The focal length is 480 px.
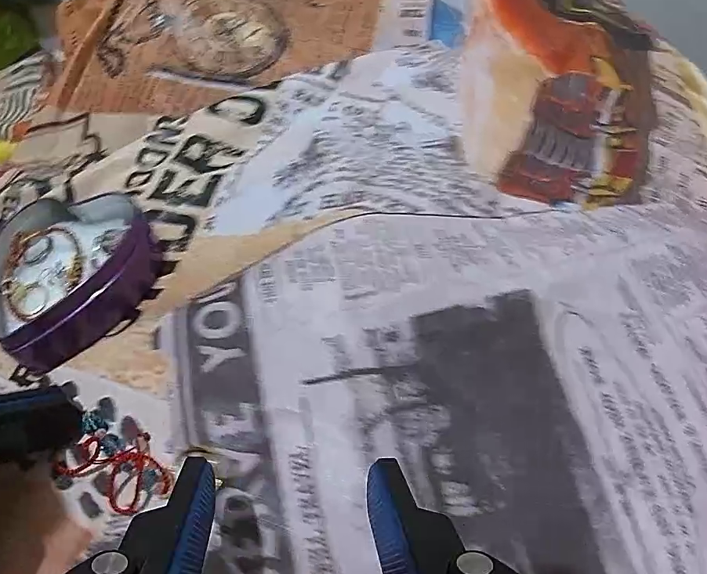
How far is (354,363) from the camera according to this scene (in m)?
0.165

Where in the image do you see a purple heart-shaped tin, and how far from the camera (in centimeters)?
[88,323], 20.7 centimeters

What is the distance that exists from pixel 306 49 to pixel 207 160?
278mm

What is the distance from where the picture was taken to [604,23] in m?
0.428

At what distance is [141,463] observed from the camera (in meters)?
0.138

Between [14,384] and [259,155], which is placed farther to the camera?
[259,155]

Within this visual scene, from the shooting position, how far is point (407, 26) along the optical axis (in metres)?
0.528

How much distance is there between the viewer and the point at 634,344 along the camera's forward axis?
0.182 m

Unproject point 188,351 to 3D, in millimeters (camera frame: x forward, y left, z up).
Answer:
(162, 58, -22)

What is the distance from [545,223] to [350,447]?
155 mm

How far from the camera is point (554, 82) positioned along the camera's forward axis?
0.403m

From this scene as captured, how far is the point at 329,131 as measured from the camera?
296 millimetres

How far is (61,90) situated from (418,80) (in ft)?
1.262

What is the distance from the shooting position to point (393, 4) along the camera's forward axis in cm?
55.7

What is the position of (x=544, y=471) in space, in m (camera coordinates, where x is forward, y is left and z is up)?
(0.149, -0.068, -0.061)

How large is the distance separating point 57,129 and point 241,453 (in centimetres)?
47.3

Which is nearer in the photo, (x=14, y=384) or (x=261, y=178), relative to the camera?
(x=14, y=384)

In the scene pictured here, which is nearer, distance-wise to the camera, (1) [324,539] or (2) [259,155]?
(1) [324,539]
